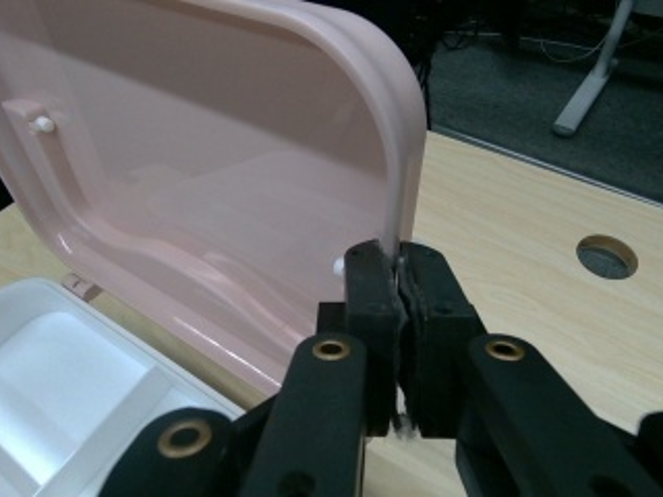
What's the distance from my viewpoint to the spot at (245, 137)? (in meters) In camera coordinates, the spot at (245, 137) has a depth of 0.18 metres.
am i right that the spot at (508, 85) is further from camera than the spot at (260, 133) Yes.
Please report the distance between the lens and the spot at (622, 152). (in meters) Seen from the camera, the spot at (622, 152) lies at a depth of 1.38 metres.
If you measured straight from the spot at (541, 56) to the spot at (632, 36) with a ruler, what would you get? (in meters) The spot at (632, 36) lies at a distance from the spot at (541, 56) of about 0.42 metres.
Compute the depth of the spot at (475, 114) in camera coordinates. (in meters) The spot at (475, 114) appears at a camera distance of 1.57 metres.
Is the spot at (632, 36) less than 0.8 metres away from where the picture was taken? No.
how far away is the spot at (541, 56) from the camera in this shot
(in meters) The distance between the lens and the spot at (541, 56) is 1.77 metres.
